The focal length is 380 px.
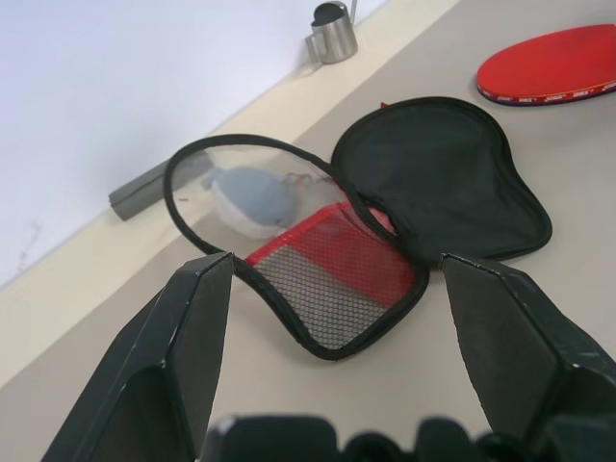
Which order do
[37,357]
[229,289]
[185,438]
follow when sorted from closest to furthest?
1. [185,438]
2. [229,289]
3. [37,357]

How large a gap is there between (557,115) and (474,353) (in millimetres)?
377

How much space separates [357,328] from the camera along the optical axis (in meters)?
0.260

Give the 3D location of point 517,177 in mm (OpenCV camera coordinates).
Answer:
(174, -46, 312)

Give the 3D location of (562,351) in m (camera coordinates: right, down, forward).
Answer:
(0.041, 0.019, 0.061)

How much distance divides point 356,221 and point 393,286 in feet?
0.238

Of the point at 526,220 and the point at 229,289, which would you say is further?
the point at 526,220

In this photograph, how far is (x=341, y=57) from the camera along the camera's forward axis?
0.686 meters

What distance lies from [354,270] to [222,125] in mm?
457

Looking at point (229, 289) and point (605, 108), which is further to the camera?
point (605, 108)

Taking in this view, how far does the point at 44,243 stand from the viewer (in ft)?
1.882

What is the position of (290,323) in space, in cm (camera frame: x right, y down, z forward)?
(-1.2, 6.4, 26.6)

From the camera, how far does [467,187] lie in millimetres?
328

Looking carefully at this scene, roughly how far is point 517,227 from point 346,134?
0.750 ft

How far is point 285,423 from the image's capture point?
0.056 meters

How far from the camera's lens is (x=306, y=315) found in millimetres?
273

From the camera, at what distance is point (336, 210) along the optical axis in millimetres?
343

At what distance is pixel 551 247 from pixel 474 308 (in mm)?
231

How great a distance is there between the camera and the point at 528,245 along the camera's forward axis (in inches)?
10.73

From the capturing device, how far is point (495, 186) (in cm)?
31.6

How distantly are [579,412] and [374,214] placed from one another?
0.276 metres

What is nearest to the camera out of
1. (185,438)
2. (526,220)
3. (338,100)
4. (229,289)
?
(185,438)
